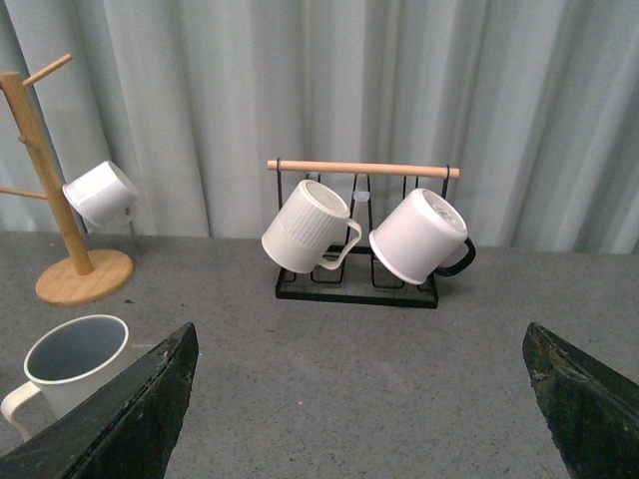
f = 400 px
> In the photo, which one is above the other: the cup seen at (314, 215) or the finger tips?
The cup seen at (314, 215).
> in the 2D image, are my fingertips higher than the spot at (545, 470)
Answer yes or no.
Yes.
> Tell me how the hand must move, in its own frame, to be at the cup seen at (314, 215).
0.7 inches left, 5.3 inches down, 13.7 inches forward.
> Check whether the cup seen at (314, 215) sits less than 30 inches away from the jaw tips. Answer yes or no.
Yes.
